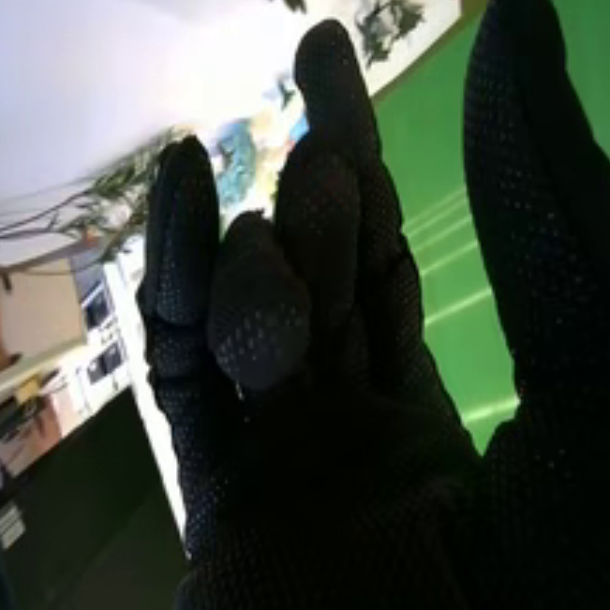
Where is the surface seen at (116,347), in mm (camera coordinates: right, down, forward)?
(-2680, 337, 4537)

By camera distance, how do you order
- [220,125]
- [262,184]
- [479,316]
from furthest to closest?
1. [479,316]
2. [262,184]
3. [220,125]

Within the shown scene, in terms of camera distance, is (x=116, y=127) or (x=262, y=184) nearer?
(x=116, y=127)

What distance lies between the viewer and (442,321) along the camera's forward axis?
0.87 metres

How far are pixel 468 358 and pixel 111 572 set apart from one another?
90.3 cm

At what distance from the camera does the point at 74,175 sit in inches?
7.47

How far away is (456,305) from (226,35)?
0.82 m

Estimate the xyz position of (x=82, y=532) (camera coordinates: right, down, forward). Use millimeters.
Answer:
(-447, 258, 643)

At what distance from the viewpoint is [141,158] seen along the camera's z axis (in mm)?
215

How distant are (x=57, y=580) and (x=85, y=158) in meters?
0.63

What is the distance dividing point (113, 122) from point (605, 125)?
2.902ft

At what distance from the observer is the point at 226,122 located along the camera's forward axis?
0.25 m

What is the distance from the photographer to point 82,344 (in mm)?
673

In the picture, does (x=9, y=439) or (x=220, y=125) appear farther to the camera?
(x=9, y=439)

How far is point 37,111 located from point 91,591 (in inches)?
27.09

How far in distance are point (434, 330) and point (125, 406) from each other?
0.81 m

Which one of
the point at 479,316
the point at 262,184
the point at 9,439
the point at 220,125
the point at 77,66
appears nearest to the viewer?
the point at 77,66

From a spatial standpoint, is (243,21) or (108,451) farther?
(108,451)

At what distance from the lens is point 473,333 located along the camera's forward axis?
0.84m

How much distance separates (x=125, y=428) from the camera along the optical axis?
0.75m

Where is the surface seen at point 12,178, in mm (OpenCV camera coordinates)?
(-150, -37, 164)

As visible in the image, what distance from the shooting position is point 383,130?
0.85 meters

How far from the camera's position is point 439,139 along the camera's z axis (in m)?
0.79
